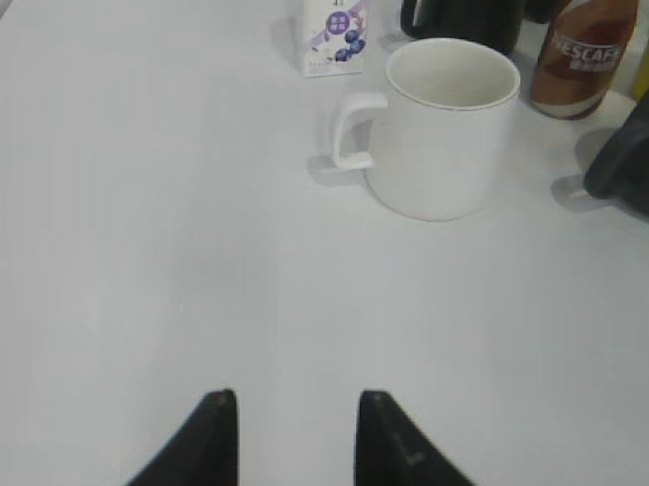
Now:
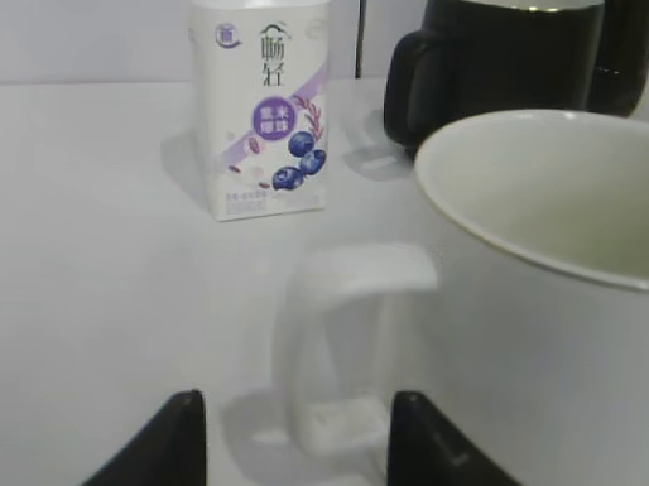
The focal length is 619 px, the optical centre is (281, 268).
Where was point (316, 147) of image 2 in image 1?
[359, 38]
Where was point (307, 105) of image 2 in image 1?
[356, 15]
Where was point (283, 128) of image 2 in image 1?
[342, 27]
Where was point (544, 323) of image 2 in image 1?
[414, 119]
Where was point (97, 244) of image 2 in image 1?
[243, 86]
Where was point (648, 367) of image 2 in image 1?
[444, 134]
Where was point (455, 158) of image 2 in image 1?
[406, 59]
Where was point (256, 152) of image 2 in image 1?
[327, 40]
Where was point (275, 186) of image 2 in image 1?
[336, 59]
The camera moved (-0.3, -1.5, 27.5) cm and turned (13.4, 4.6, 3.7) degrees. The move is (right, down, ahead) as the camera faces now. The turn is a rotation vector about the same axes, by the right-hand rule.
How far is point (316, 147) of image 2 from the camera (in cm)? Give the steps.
In image 1: (359, 38)
Lens distortion: small
Corrected for the turn = (359, 38) rotated by (-13.4, -4.6, -3.7) degrees = (296, 190)
Disparity in y = 190 - 147 = 43 px
Pixels from centre = 190 - 268 = -78 px
Depth = (focal length · move down - pixels from centre · move ahead) / disparity = (619 · (-1.5) - (-78) · 27.5) / 43 = (-928.5 - (-2145)) / 43 = 1216.5 / 43 = 28.3 cm
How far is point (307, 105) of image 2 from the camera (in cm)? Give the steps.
In image 1: (356, 15)
Lens distortion: small
Corrected for the turn = (356, 15) rotated by (-13.4, -4.6, -3.7) degrees = (292, 170)
Disparity in y = 170 - 105 = 65 px
Pixels from centre = 170 - 268 = -98 px
Depth = (focal length · move down - pixels from centre · move ahead) / disparity = (619 · (-1.5) - (-98) · 27.5) / 65 = (-928.5 - (-2695)) / 65 = 1766.5 / 65 = 27.2 cm
